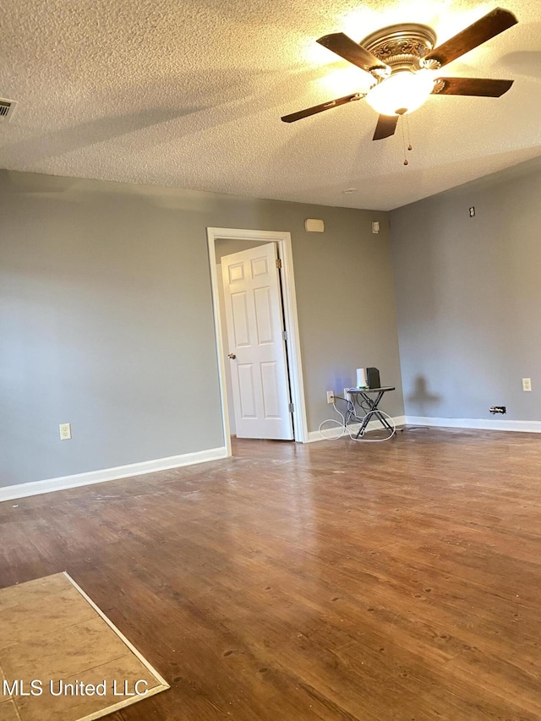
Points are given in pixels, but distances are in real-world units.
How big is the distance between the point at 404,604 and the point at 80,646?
101 centimetres

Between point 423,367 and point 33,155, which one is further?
point 423,367

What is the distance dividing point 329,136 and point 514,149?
1662 mm

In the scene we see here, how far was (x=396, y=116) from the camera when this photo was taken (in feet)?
9.19

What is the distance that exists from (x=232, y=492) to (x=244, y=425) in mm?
2370

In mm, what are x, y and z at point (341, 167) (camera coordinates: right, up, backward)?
(582, 1570, -4406)

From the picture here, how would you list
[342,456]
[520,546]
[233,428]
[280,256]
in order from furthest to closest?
1. [233,428]
2. [280,256]
3. [342,456]
4. [520,546]

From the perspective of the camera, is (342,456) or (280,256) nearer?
(342,456)

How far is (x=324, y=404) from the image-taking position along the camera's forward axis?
542 cm

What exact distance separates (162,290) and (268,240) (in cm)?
124

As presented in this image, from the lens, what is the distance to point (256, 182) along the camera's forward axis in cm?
461

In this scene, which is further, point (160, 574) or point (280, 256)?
point (280, 256)

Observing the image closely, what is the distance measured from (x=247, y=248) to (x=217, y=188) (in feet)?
4.22

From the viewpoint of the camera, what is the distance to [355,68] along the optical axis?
111 inches

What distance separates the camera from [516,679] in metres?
1.30

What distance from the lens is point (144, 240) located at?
4.45 metres

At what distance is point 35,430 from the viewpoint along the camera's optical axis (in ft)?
12.8

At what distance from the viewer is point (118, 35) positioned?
2381 mm

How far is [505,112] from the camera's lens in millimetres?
3594

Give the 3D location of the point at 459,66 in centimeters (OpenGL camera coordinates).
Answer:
(101, 157, -289)

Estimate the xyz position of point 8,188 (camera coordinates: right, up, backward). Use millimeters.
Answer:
(-1880, 1229, -3875)

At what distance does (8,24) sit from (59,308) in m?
2.15

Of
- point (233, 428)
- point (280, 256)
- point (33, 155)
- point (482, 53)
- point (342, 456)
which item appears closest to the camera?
point (482, 53)
